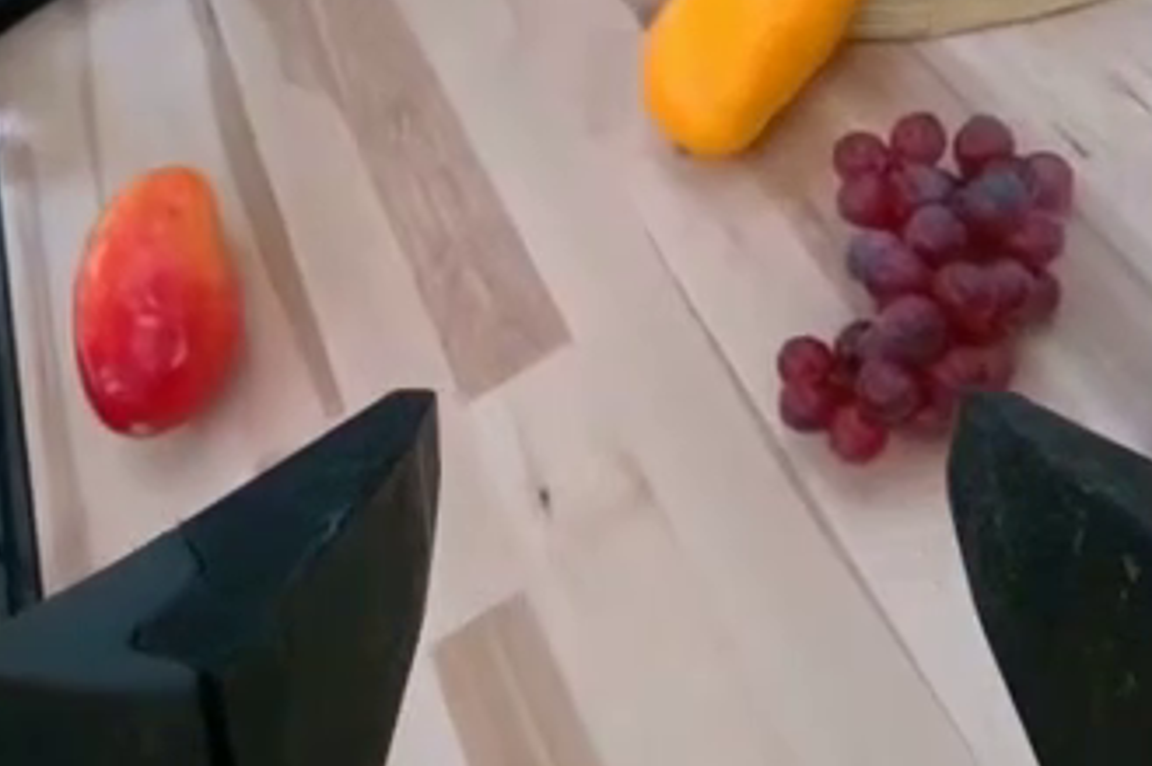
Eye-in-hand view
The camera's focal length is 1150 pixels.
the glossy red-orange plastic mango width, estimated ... 0.062 metres.
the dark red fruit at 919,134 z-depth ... 0.370 metres.
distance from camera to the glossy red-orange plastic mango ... 0.446 metres.
